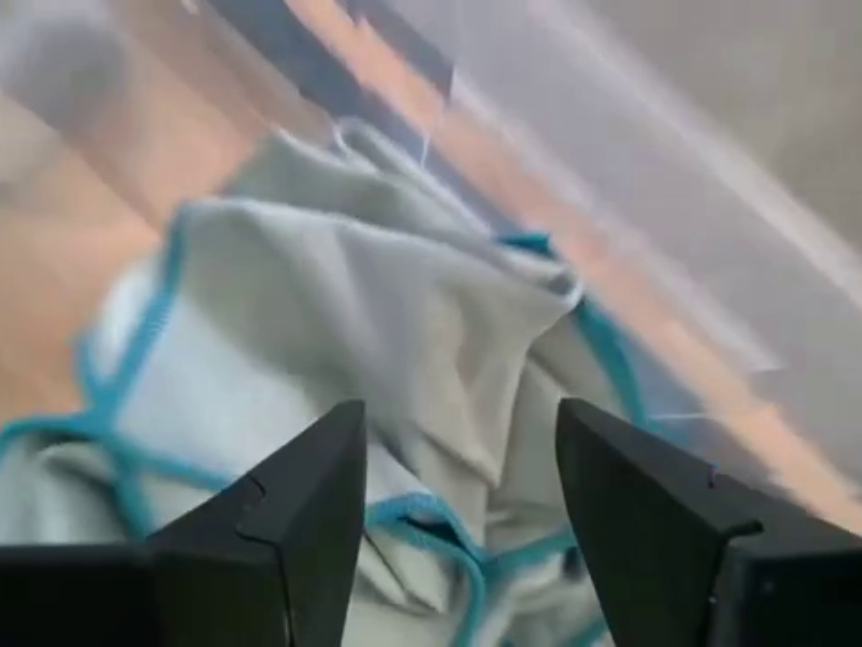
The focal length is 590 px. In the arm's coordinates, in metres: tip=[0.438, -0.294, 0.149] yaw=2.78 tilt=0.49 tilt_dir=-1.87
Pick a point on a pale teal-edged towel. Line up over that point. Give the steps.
Pale teal-edged towel: at (369, 360)
Going straight down, the gripper lands at: (457, 418)
Offset right in the picture ~ -0.024 m
Offset up in the picture ~ 0.015 m
Picture right, in the arm's axes = (cos(yaw), sin(yaw)) = (cos(2.78), sin(2.78)) = (-0.935, 0.354)
Picture up, in the arm's axes = (-sin(yaw), cos(yaw)) = (-0.354, -0.935)
Move = offset right * picture right + offset up * picture up = -0.024 * (-0.935, 0.354) + 0.015 * (-0.354, -0.935) = (0.017, -0.023) m
Goal = tip + move = (0.438, -0.294) + (0.017, -0.023) = (0.455, -0.317) m
Length of the move = sqrt(0.017**2 + (-0.023)**2) = 0.029 m
Already lined up (within 0.02 m)? 0.029 >= 0.02, so no
